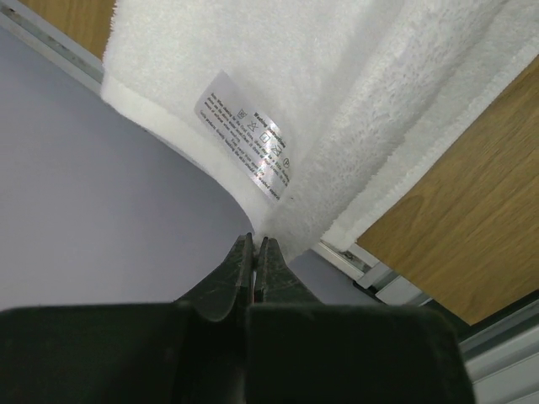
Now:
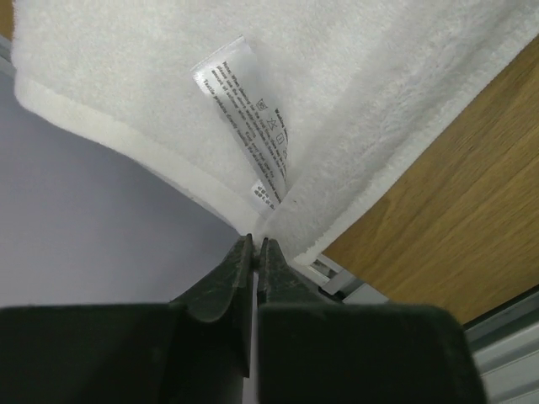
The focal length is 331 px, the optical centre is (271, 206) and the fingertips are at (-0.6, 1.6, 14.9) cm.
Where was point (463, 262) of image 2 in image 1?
[490, 255]
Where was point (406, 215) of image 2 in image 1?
[438, 210]
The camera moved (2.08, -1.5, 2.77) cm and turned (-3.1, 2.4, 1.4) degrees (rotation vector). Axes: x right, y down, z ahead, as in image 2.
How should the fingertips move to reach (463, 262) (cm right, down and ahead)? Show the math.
In image 1: (490, 255)
Lens distortion: small
Corrected for the turn = (490, 255) rotated by (3.1, -2.4, -1.4) degrees = (470, 231)
Shift in y = 231 − 262 = -31 px
Pixels from centre = 231 − 206 = 25 px
Depth = (focal length × move down − pixels from centre × move ahead) ÷ shift = (331 × (-1.5) − 25 × 2.77) ÷ (-31) = (-496.5 − 69.25) ÷ (-31) = -565.75 ÷ (-31) = 18.2 cm
Right of the camera = (x − centre x) × depth ÷ focal length = (463 − 271) × 18.2 ÷ 331 = 10.6 cm
Down from the camera = (y − centre y) × depth ÷ focal length = (262 − 206) × 18.2 ÷ 331 = 3.1 cm
Offset = (right, down, depth) − fingertips = (10.6, 3.1, 18.2) − (-0.6, 1.6, 14.9) = (11.2, 1.5, 3.3) cm
Between the fingers? no
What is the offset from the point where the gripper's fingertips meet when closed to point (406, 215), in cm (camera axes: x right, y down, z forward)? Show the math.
In image 1: (438, 210)
Lens distortion: small
Corrected for the turn = (438, 210) rotated by (3.1, -2.4, -1.4) degrees = (421, 188)
Shift in y = 188 − 215 = -27 px
Pixels from centre = 188 − 206 = -18 px
Depth = (focal length × move down − pixels from centre × move ahead) ÷ shift = (331 × (-1.5) − (-18) × 2.77) ÷ (-27) = (-496.5 − (-49.86)) ÷ (-27) = -446.64 ÷ (-27) = 16.5 cm
Right of the camera = (x − centre x) × depth ÷ focal length = (406 − 271) × 16.5 ÷ 331 = 6.7 cm
Down from the camera = (y − centre y) × depth ÷ focal length = (215 − 206) × 16.5 ÷ 331 = 0.4 cm
Offset = (right, down, depth) − fingertips = (6.7, 0.4, 16.5) − (-0.6, 1.6, 14.9) = (7.3, -1.2, 1.6) cm
Between the fingers? no
